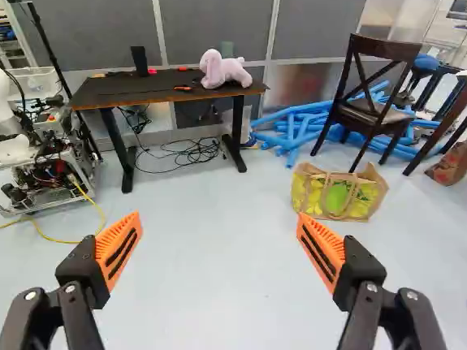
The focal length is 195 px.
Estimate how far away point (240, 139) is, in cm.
157.8
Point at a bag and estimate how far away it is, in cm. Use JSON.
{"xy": [339, 192], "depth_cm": 118.0}
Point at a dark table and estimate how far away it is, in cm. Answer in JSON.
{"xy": [147, 89], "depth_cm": 110.9}
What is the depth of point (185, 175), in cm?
152.5
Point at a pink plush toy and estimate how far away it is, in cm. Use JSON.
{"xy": [223, 70], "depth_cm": 109.4}
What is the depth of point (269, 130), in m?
2.082
